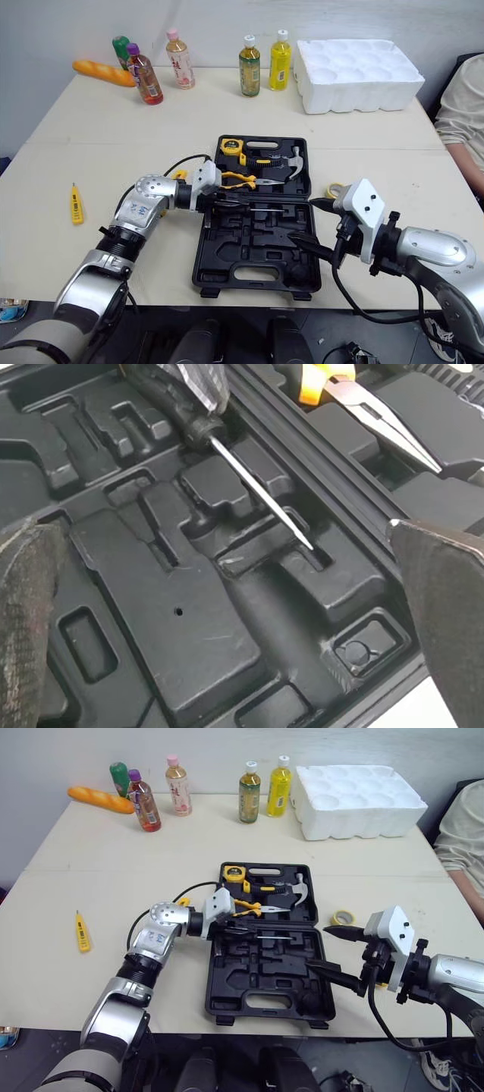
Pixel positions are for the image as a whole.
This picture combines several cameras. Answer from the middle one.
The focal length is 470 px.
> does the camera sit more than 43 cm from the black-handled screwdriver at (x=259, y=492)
No.
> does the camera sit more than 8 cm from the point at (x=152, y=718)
Yes.
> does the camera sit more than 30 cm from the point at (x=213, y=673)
No.
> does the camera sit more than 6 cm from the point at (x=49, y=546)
Yes.
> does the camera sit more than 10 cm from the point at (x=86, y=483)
Yes.
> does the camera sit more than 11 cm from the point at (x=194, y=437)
Yes.
